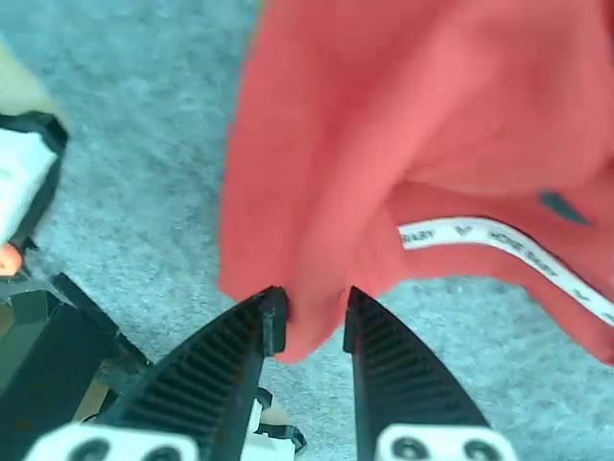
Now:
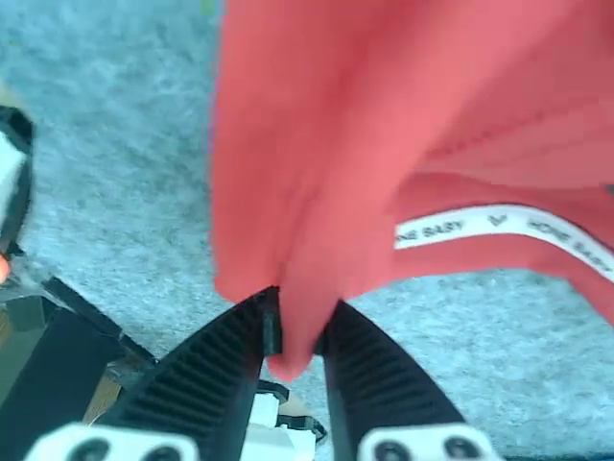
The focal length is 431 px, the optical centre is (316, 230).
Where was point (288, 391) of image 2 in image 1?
[271, 396]
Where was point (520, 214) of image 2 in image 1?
[482, 225]
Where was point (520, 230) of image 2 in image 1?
[482, 239]
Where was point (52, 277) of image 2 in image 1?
[60, 272]
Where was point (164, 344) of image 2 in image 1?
[157, 344]
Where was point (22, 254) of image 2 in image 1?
[36, 248]
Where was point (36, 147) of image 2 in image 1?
[68, 149]
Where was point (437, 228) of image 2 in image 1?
[413, 236]
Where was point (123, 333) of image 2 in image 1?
[119, 332]
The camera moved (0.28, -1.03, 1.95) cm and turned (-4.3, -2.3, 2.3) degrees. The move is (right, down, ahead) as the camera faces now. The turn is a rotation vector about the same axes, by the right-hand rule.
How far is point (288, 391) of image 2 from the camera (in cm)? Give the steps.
Same point in image 1: (271, 396)
Lens distortion: small
Without the rotation = (271, 396) rotated by (4.3, 2.3, -2.3) degrees = (295, 361)
Shift in y = 361 - 391 = -30 px
Pixels from centre = 361 - 230 = 131 px
Depth = (focal length · move down - pixels from centre · move ahead) / shift = (431 · (-1.03) - 131 · 1.95) / (-30) = (-443.93 - 255.45) / (-30) = -699.38 / (-30) = 23.3 cm
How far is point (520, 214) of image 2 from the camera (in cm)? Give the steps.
Same point in image 1: (482, 225)
Lens distortion: small
Without the rotation = (482, 225) rotated by (4.3, 2.3, -2.3) degrees = (502, 185)
Shift in y = 185 - 214 = -29 px
Pixels from centre = 185 - 230 = -45 px
Depth = (focal length · move down - pixels from centre · move ahead) / shift = (431 · (-1.03) - (-45) · 1.95) / (-29) = (-443.93 - (-87.75)) / (-29) = -356.18 / (-29) = 12.3 cm
